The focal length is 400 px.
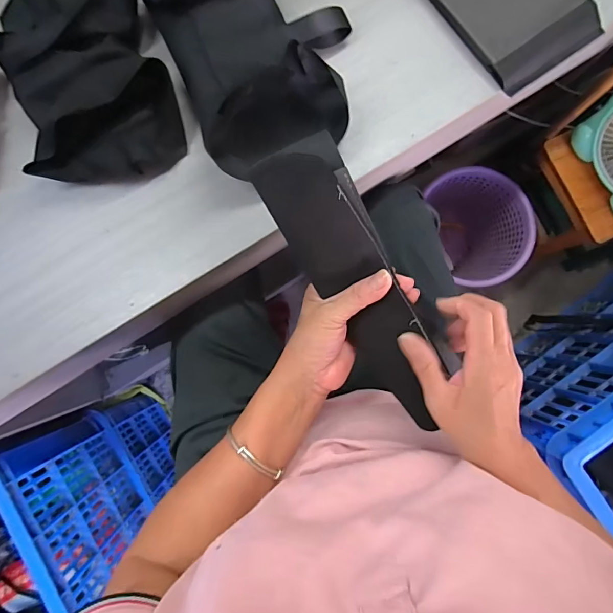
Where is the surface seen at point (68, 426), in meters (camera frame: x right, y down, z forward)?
(-0.430, 0.212, 0.773)

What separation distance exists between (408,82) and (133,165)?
0.321 m

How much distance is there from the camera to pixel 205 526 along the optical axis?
0.357 m

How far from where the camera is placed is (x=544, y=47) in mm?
433

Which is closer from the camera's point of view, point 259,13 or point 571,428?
point 259,13

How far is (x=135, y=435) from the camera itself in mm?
941

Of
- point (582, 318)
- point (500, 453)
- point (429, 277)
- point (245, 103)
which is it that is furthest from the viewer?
point (582, 318)

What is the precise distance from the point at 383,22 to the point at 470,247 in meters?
0.781

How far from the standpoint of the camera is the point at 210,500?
0.364 m

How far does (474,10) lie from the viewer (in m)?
0.429

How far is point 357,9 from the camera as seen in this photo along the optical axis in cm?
44.4

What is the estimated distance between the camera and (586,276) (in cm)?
116.0

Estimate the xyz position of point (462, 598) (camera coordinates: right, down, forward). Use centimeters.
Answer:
(8.2, 15.1, 22.5)

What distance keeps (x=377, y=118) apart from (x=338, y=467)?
0.368 m

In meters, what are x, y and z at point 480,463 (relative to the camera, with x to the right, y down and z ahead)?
(0.136, 0.120, 0.325)

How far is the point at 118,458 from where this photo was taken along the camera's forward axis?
2.770ft

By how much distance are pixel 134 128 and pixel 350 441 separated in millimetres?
387

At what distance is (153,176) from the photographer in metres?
0.427

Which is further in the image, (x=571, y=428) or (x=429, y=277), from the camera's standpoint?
(x=571, y=428)

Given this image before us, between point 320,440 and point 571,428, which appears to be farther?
point 571,428

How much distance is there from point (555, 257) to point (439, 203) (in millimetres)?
362

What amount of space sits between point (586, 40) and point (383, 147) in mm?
284

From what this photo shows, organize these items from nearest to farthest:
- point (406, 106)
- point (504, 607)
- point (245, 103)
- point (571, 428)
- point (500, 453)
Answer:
point (504, 607) → point (500, 453) → point (245, 103) → point (406, 106) → point (571, 428)
